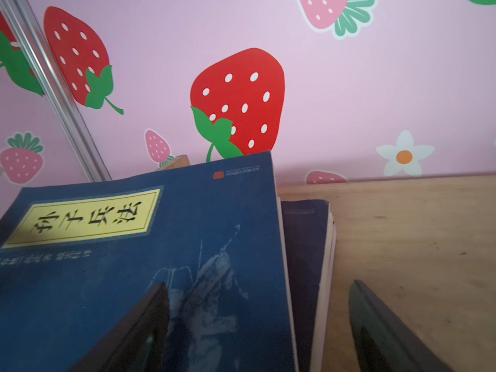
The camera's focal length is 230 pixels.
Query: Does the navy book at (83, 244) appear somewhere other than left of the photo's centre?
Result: No.
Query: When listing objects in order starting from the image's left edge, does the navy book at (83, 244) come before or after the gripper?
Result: Before.
